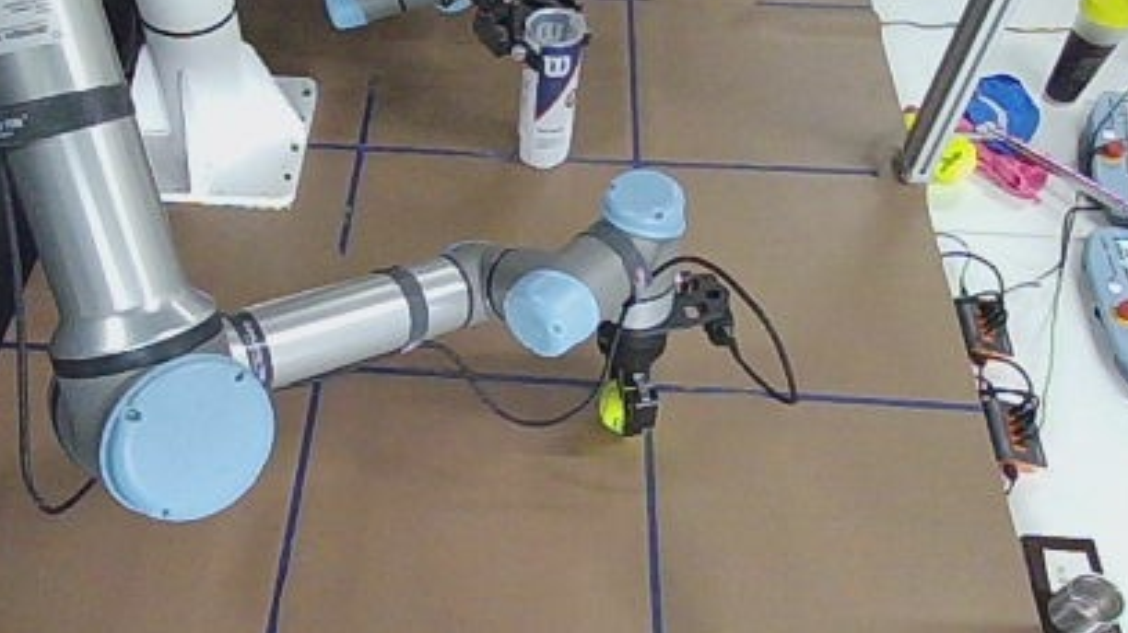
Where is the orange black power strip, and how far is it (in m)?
(1016, 432), 1.278 m
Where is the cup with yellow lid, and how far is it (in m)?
(1104, 12), 1.559 m
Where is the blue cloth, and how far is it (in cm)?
(1002, 100), 168.5 cm
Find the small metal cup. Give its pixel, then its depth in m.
(1082, 606), 1.078 m
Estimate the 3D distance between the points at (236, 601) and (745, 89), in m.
1.077
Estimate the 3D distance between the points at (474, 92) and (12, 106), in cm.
103.8
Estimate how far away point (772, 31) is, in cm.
163.6
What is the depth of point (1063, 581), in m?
1.099
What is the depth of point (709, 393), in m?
1.228
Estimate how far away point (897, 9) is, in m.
1.844
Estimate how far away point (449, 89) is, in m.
1.559
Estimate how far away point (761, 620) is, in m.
1.062
